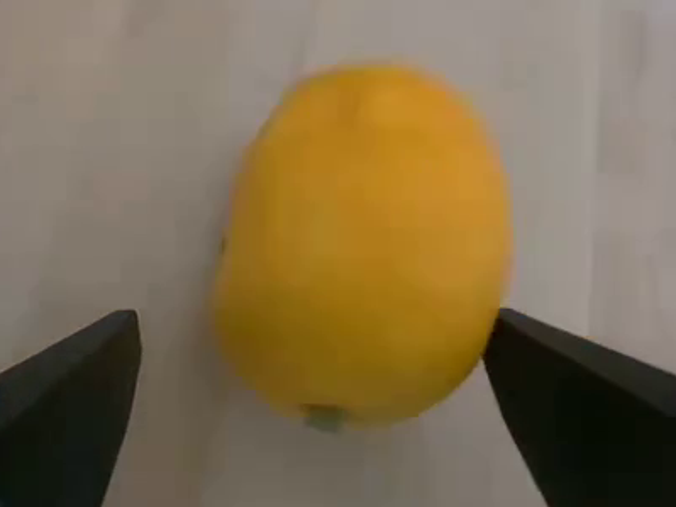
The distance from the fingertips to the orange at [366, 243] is 1.2 in.
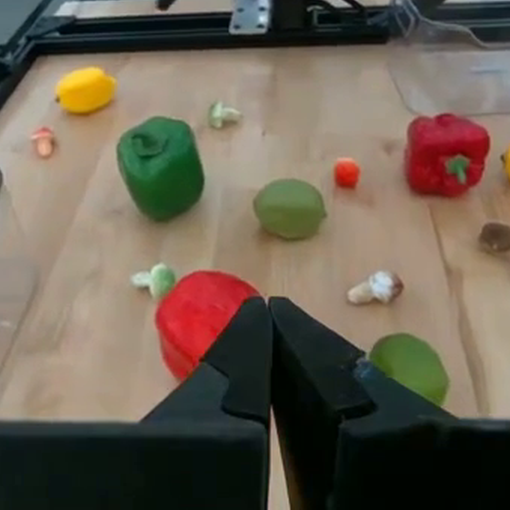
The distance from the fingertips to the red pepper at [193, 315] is 7.9 in.
